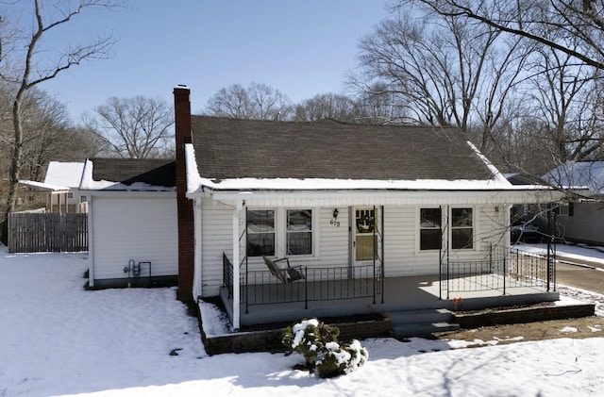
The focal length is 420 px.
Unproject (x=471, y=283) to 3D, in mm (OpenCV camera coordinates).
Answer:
(4389, 2201, 10812)

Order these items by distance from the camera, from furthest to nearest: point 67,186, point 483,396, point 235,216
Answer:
point 67,186, point 235,216, point 483,396

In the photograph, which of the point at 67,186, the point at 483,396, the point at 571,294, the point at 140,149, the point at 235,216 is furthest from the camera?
the point at 140,149

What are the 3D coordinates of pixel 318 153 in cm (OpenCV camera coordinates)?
(47, -128, 1178)

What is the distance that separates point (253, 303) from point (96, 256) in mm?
5551

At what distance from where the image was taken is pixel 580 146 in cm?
780

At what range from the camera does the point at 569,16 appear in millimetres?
7199

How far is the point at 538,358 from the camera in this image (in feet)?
23.5

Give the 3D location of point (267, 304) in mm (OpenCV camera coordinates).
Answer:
(-722, 2216, 8750)

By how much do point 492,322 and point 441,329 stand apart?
1.29 meters

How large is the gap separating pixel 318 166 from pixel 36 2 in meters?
19.2

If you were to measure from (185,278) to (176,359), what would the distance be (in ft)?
11.6

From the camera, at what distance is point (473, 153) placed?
13.2 metres

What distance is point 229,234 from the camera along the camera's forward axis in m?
10.2

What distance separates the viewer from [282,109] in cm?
5453

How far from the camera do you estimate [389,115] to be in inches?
1496

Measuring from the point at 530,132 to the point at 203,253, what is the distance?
25.7 ft

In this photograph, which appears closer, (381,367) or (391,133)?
(381,367)

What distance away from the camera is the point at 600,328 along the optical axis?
8.73 meters

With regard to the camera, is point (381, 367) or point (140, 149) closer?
point (381, 367)

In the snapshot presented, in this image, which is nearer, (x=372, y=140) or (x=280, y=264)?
(x=280, y=264)

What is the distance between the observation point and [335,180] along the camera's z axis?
33.3ft

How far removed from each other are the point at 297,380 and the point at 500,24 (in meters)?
7.30
